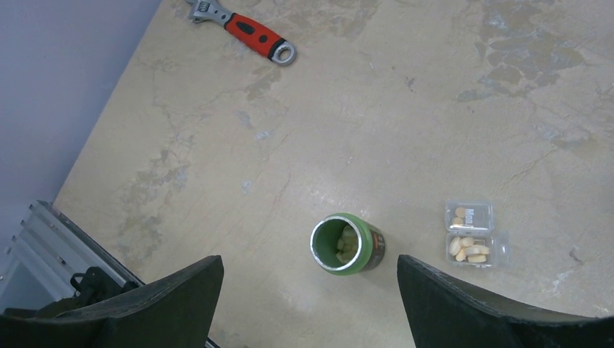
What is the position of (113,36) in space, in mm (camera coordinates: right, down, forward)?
(-341, -242, 532)

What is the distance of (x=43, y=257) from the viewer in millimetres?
497

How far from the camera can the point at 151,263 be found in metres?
0.426

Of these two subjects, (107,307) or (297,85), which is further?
(297,85)

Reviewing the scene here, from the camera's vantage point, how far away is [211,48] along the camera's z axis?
1.577 feet

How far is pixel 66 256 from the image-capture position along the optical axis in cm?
48.1

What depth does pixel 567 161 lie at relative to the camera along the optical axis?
28.5cm

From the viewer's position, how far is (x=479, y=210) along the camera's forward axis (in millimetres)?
281

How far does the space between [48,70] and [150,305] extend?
57.6cm

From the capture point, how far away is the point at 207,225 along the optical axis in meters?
0.409

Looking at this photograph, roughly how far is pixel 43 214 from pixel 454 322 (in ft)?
2.158

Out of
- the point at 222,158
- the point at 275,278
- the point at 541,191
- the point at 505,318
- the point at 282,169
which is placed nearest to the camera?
the point at 505,318

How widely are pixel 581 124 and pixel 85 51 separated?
0.677 m

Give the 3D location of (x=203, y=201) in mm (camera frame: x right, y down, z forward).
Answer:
(-145, 31, 420)

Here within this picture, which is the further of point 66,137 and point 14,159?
point 66,137

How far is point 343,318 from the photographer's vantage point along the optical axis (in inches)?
12.70

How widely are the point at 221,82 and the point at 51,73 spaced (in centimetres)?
27.4
